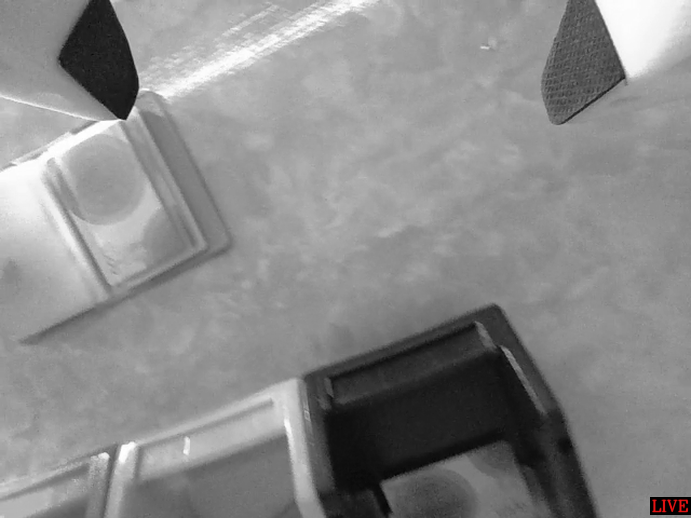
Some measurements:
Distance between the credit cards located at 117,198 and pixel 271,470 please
Roughly 200mm

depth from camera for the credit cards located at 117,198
Roughly 255mm

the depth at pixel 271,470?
Roughly 281mm

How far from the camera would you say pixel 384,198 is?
Roughly 258mm

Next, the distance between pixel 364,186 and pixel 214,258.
Roughly 105mm

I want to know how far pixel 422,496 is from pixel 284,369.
Roughly 120mm

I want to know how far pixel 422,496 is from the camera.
Roughly 270mm

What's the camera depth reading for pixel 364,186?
Roughly 258mm

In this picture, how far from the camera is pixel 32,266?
Roughly 265mm

